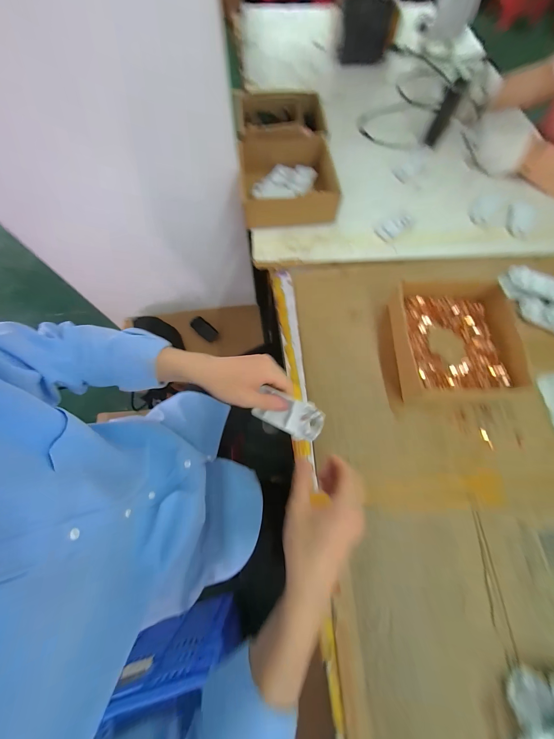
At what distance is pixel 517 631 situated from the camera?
34.3 cm

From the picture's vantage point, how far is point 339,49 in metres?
0.80

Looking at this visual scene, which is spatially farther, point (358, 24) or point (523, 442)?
point (358, 24)

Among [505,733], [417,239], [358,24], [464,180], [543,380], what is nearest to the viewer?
[505,733]

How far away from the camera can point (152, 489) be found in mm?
421

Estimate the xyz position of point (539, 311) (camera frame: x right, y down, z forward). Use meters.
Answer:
(0.501, -0.110, 0.494)

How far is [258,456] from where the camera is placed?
1.09 m

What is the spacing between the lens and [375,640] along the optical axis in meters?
0.35

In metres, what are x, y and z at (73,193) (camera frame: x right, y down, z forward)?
(-0.443, -0.382, 0.563)

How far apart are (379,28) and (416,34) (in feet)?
0.71

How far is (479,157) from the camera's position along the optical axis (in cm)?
62.5

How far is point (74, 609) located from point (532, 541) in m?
0.56

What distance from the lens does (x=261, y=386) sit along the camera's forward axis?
1.159 feet

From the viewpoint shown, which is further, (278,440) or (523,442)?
(278,440)

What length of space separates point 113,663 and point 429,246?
31.22 inches

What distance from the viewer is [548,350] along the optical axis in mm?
477

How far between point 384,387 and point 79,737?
509 mm

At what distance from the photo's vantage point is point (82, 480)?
0.30 m

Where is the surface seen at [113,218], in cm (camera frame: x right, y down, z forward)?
(-39.5, -36.5, 62.6)

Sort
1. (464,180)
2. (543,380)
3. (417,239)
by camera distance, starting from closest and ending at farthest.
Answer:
(543,380) → (417,239) → (464,180)

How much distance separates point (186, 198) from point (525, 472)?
83.6cm

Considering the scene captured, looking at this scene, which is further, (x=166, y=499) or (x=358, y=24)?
(x=358, y=24)

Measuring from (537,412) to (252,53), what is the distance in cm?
119.9
